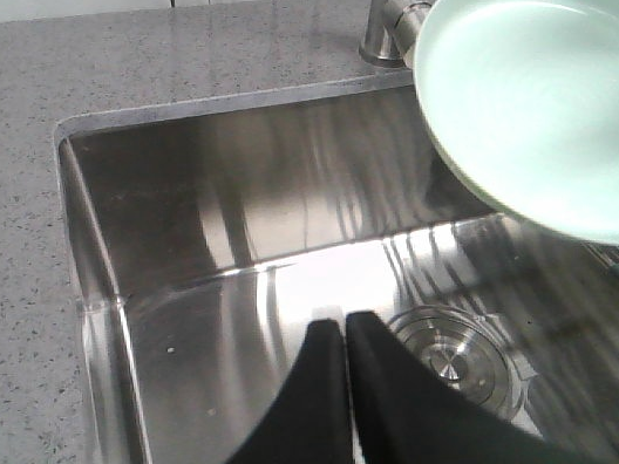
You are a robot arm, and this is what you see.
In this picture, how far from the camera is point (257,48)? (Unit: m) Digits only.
0.500
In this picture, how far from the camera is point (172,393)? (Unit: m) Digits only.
0.471
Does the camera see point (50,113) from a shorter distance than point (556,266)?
yes
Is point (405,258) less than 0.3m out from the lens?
no
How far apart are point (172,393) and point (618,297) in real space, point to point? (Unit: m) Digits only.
0.433
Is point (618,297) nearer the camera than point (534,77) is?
no
